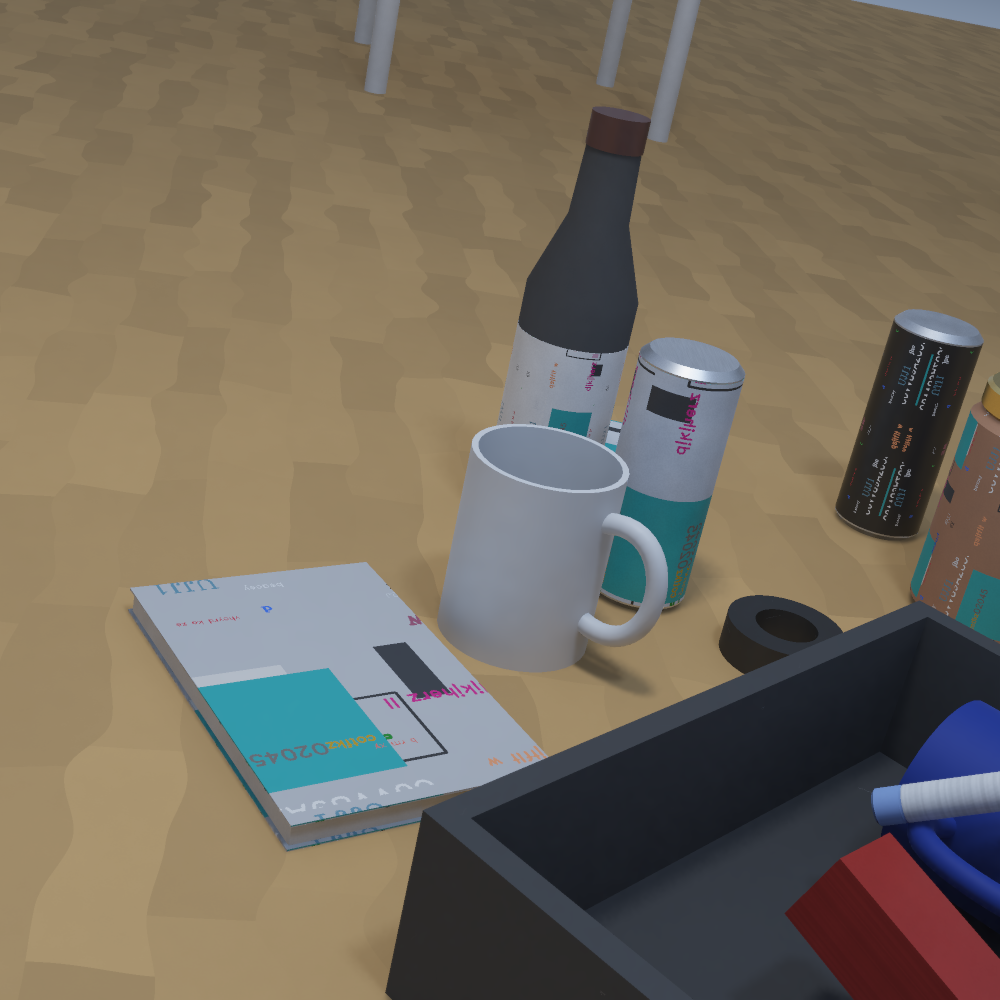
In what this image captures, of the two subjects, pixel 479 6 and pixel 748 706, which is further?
pixel 479 6

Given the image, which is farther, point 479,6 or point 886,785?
point 479,6

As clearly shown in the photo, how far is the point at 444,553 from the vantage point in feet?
2.586

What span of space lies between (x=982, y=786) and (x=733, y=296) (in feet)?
2.879

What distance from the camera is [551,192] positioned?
5.233ft

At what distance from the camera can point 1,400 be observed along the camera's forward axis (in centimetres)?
85.6

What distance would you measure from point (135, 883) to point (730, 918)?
0.217 m

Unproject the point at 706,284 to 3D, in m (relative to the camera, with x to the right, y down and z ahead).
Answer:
(0.190, -0.198, 1.377)

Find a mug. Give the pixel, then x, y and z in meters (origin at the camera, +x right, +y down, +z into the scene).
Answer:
(541, 550), at (0.019, 0.023, 0.668)

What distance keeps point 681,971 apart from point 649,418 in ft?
0.949

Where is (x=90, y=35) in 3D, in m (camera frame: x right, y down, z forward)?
(-0.520, -0.590, 1.899)

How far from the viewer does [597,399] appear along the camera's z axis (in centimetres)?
78.4

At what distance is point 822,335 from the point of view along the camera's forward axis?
51.08 inches

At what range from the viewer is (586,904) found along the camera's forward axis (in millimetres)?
545

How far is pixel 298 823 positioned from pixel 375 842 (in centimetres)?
3.4

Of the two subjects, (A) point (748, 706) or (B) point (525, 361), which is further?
(B) point (525, 361)

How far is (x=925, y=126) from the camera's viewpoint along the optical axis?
8.525 ft

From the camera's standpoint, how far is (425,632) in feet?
2.252
